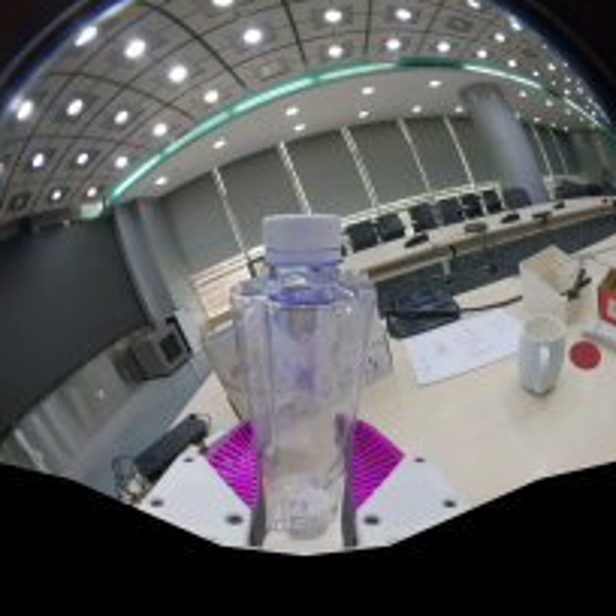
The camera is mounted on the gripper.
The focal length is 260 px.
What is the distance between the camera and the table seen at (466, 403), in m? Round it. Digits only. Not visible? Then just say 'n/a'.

0.3

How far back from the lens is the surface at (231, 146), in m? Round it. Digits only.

3.8

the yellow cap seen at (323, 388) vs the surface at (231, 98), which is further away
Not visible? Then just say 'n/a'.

n/a

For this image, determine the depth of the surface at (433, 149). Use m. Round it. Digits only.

4.7

